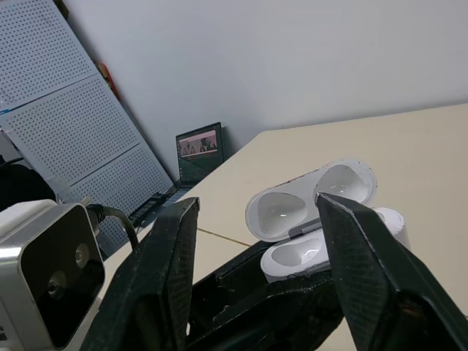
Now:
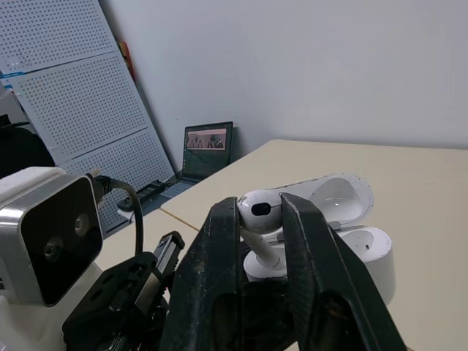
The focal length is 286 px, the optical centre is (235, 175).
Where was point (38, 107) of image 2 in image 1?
[29, 141]
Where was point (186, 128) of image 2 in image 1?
[177, 136]
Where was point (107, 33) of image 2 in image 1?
[85, 57]
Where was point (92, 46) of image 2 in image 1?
[72, 73]
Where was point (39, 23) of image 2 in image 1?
[17, 59]
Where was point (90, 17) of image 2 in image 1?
[65, 45]
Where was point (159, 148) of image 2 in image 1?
[155, 162]
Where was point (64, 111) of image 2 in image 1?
[55, 141]
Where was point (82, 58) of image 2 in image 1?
[64, 86]
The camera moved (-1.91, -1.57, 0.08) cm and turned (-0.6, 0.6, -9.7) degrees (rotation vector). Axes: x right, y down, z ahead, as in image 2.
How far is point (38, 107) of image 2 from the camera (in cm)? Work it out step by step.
Same point in image 1: (29, 141)
Lens distortion: small
With the camera's turn undone = (29, 141) rotated by (0.6, -0.6, 9.7) degrees = (33, 103)
Shift in x = 33 − 38 = -5 px, too small to triangulate
Depth ≈ 102.3 cm
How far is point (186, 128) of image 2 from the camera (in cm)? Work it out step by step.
Same point in image 1: (177, 136)
Lens distortion: small
With the camera's turn undone = (177, 136) rotated by (0.6, -0.6, 9.7) degrees = (181, 123)
Shift in x = 181 − 186 = -5 px, too small to triangulate
Depth ≈ 109.1 cm
